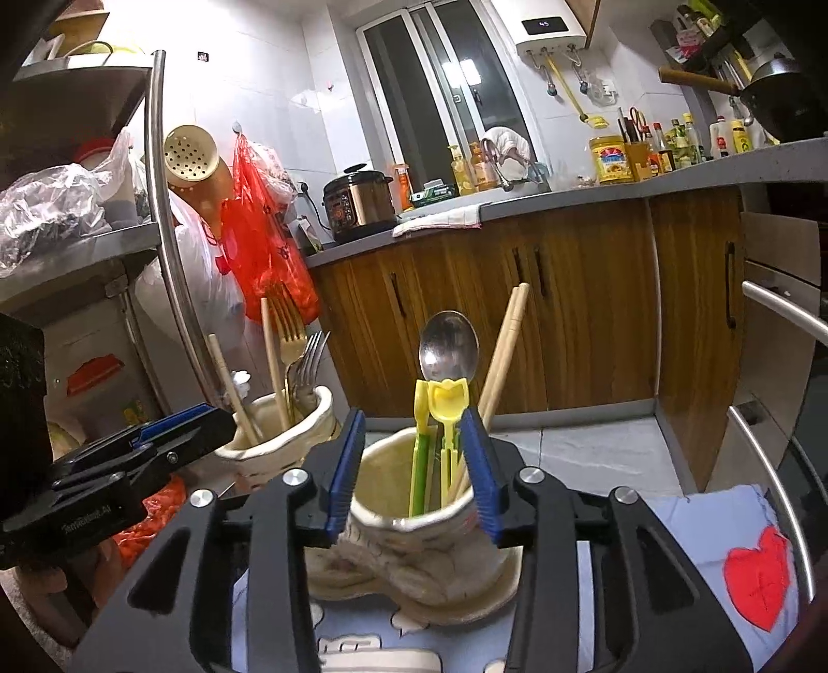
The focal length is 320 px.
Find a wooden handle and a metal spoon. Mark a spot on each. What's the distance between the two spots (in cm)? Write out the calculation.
Wooden handle: pixel (283, 414), depth ≈ 20.5 cm
Metal spoon: pixel (449, 349), depth ≈ 18.2 cm
Difference in the image plane ≈ 12.1 cm
Depth difference = 20.5 - 18.2 = 2.3 cm
Straight-line distance = sqrt(difference in the image plane^2 + depth difference^2) = sqrt(12.1^2 + 2.3^2) = 12.3 cm
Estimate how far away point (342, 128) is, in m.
1.305
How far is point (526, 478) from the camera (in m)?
0.077
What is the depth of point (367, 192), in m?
1.110
